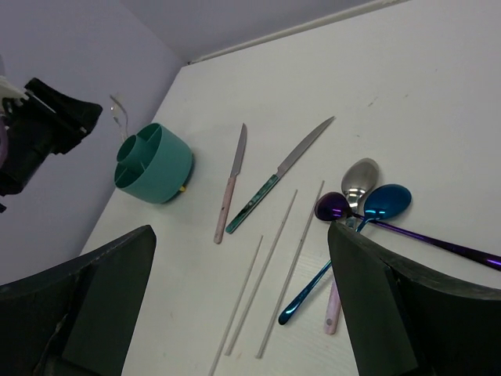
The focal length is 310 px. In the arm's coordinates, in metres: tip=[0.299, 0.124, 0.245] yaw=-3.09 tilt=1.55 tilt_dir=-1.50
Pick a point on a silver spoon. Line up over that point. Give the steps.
Silver spoon: at (361, 178)
Where the gripper would land: (386, 325)
Offset right in the image ≈ 0.020 m (as if seen from straight overhead; perspective puts the point's pixel left of the landing spot)
Offset up in the image ≈ 0.153 m
Image right, in the arm's axes = (cos(yaw), sin(yaw)) = (cos(-3.09), sin(-3.09)) = (-0.999, -0.052)
Image up, in the arm's axes = (-sin(yaw), cos(yaw)) = (0.052, -0.999)
Move = offset right × image right + offset up × image up = 0.020 × (-0.999, -0.052) + 0.153 × (0.052, -0.999) = (-0.012, -0.154) m
New position = tip + move = (0.299, 0.124) + (-0.012, -0.154) = (0.287, -0.030) m
Distance to move = √((-0.012)² + (-0.154)²) = 0.154 m
Lined up to begin with (within 0.02 m)? 0.154 ≥ 0.02, so no
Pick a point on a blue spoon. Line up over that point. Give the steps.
Blue spoon: at (388, 200)
Where the gripper would land: (386, 325)
Offset right in the image ≈ 0.040 m
Offset up in the image ≈ 0.114 m
Image right, in the arm's axes = (cos(yaw), sin(yaw)) = (cos(-3.09), sin(-3.09)) = (-0.999, -0.052)
Image up, in the arm's axes = (-sin(yaw), cos(yaw)) = (0.052, -0.999)
Move = offset right × image right + offset up × image up = 0.040 × (-0.999, -0.052) + 0.114 × (0.052, -0.999) = (-0.034, -0.116) m
New position = tip + move = (0.299, 0.124) + (-0.034, -0.116) = (0.265, 0.008) m
Distance to move = √((-0.034)² + (-0.116)²) = 0.121 m
Lined up to begin with (within 0.02 m)? 0.121 ≥ 0.02, so no
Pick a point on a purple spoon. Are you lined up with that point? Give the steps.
Purple spoon: at (327, 207)
Where the gripper would land: (386, 325)
Offset right in the image ≈ -0.027 m
Offset up in the image ≈ 0.133 m
Image right, in the arm's axes = (cos(yaw), sin(yaw)) = (cos(-3.09), sin(-3.09)) = (-0.999, -0.052)
Image up, in the arm's axes = (-sin(yaw), cos(yaw)) = (0.052, -0.999)
Move = offset right × image right + offset up × image up = -0.027 × (-0.999, -0.052) + 0.133 × (0.052, -0.999) = (0.034, -0.131) m
New position = tip + move = (0.299, 0.124) + (0.034, -0.131) = (0.333, -0.007) m
Distance to move = √(0.034² + (-0.131)²) = 0.135 m
Lined up (within 0.02 m)? 0.135 ≥ 0.02, so no
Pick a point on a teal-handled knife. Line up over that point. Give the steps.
Teal-handled knife: at (308, 140)
Where the gripper would land: (386, 325)
Offset right in the image ≈ -0.039 m
Offset up in the image ≈ 0.260 m
Image right, in the arm's axes = (cos(yaw), sin(yaw)) = (cos(-3.09), sin(-3.09)) = (-0.999, -0.052)
Image up, in the arm's axes = (-sin(yaw), cos(yaw)) = (0.052, -0.999)
Move = offset right × image right + offset up × image up = -0.039 × (-0.999, -0.052) + 0.260 × (0.052, -0.999) = (0.052, -0.258) m
New position = tip + move = (0.299, 0.124) + (0.052, -0.258) = (0.351, -0.134) m
Distance to move = √(0.052² + (-0.258)²) = 0.263 m
Lined up to begin with (within 0.02 m)? 0.263 ≥ 0.02, so no
